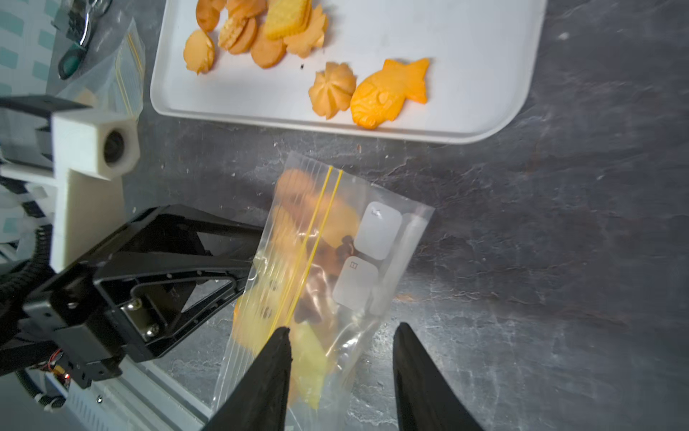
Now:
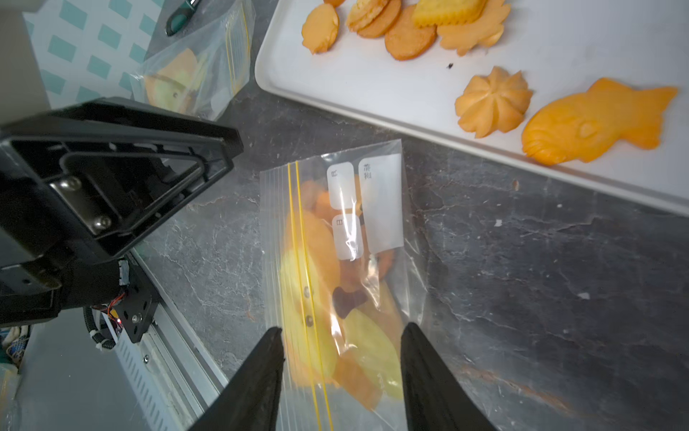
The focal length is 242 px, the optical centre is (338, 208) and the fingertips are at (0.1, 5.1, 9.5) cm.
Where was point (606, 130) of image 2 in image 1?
[394, 96]
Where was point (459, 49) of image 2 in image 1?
[299, 53]
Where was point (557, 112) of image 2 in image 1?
[362, 89]
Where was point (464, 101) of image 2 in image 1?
[311, 93]
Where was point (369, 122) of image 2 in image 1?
[253, 124]
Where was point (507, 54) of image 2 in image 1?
[336, 51]
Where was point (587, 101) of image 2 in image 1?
[378, 77]
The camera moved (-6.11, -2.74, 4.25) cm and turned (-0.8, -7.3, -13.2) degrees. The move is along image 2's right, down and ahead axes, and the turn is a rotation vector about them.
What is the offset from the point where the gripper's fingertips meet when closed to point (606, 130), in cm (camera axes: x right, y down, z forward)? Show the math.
Same point in image 1: (394, 96)
Lens distortion: small
Without the rotation = (394, 96) rotated by (0.8, 7.3, 13.2) degrees = (454, 107)
Disparity in x = 454 - 606 = -152 px
Pixels from centre = 454 - 338 = 116 px
Depth = (focal length * move right - pixels from centre * move ahead) / disparity = (242 * (-6.11) - 116 * 4.25) / (-152) = (-1478.62 - 493) / (-152) = -1971.62 / (-152) = 13.0 cm
Right of the camera ~ 14.5 cm
Down from the camera ~ -3.9 cm
From the fingertips = (right, down, depth) - fingertips = (14.5, -3.9, 13.0) - (0.1, 5.1, 9.5) = (14.4, -9.0, 3.5) cm
Between the fingers? no
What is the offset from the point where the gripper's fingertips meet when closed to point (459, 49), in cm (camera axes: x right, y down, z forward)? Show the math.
Same point in image 1: (299, 53)
Lens distortion: small
Without the rotation = (299, 53) rotated by (0.8, 7.3, 13.2) degrees = (367, 47)
Disparity in x = 367 - 459 = -92 px
Pixels from centre = 367 - 338 = 29 px
Depth = (focal length * move right - pixels from centre * move ahead) / disparity = (242 * (-6.11) - 29 * 4.25) / (-92) = (-1478.62 - 123.25) / (-92) = -1601.87 / (-92) = 17.4 cm
Right of the camera ~ 8.8 cm
Down from the camera ~ -10.7 cm
From the fingertips = (right, down, depth) - fingertips = (8.8, -10.7, 17.4) - (0.1, 5.1, 9.5) = (8.7, -15.8, 7.9) cm
Between the fingers? no
